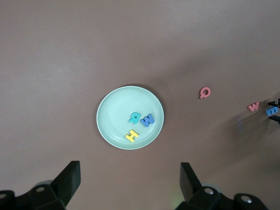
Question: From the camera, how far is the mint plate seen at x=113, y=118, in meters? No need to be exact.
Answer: 0.52 m.

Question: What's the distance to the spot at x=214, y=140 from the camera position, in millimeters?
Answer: 588 mm.

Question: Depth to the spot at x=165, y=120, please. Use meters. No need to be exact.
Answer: 0.55 m.

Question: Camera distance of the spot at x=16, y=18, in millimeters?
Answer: 422 mm.

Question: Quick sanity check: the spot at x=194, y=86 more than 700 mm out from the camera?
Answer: No.

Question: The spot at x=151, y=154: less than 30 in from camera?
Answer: Yes.

